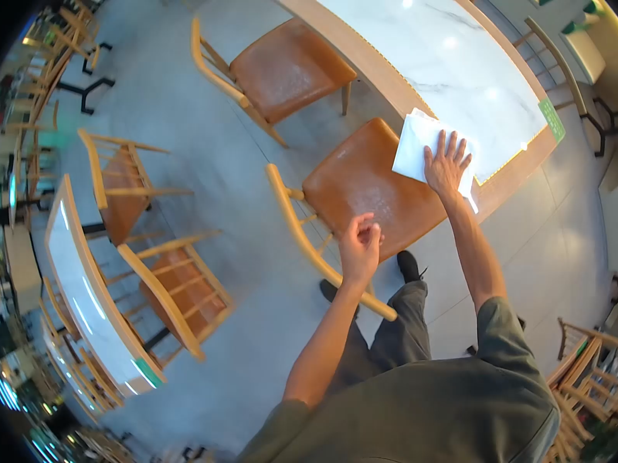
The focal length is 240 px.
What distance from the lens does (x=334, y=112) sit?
4.018 feet

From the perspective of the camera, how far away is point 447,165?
17.63 inches

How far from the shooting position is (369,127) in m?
0.77

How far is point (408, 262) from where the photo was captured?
1216mm

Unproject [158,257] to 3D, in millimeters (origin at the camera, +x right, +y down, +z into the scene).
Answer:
(-705, 117, 947)

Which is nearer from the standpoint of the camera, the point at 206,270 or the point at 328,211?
the point at 328,211

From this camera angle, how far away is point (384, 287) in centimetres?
112.0

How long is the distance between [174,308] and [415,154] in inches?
31.91

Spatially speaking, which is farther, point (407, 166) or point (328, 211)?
point (328, 211)

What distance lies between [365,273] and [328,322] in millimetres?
103

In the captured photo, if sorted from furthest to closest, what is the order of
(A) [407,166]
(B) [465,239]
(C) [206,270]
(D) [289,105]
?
1. (C) [206,270]
2. (D) [289,105]
3. (A) [407,166]
4. (B) [465,239]

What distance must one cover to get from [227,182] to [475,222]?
4.135 feet

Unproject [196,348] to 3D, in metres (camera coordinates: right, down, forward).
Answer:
(-0.392, 0.399, 0.682)

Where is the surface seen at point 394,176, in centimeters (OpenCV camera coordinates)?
(29.0, -18.8, 75.7)

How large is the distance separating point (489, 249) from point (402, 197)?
0.48m

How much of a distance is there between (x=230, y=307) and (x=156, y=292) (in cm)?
41.7

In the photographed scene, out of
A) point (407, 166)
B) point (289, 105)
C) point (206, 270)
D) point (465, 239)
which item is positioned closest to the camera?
point (465, 239)

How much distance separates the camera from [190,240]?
3.230 feet

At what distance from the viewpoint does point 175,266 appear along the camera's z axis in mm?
919

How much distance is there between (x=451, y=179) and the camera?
1.447ft

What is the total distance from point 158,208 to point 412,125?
5.180 ft

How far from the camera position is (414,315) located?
0.70 m
